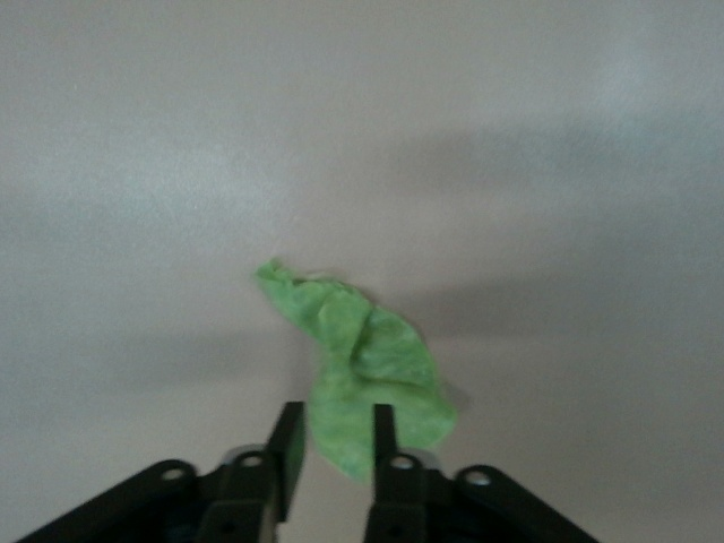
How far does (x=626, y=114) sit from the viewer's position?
0.812ft

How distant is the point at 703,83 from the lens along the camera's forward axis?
9.61 inches

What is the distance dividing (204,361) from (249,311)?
0.04 meters

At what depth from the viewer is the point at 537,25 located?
9.36 inches

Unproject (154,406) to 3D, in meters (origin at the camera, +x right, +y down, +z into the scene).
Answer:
(-0.138, 0.085, 0.285)

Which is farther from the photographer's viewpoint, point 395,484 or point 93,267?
point 93,267

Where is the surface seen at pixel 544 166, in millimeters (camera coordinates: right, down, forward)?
(104, -64, 253)

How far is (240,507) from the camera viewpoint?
9.2cm

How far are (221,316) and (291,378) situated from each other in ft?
0.19

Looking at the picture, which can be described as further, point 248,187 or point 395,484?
point 248,187

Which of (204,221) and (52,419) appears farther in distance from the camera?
(52,419)

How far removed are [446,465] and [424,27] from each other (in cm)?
27.0

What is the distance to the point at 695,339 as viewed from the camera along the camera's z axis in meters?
0.28

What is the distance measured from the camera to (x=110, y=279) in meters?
0.27

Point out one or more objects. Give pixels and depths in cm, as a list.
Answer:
- crumpled lettuce (364, 351): 26.9 cm

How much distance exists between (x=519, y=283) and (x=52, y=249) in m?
0.28

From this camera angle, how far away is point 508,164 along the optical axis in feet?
0.83

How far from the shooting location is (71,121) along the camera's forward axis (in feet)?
0.81
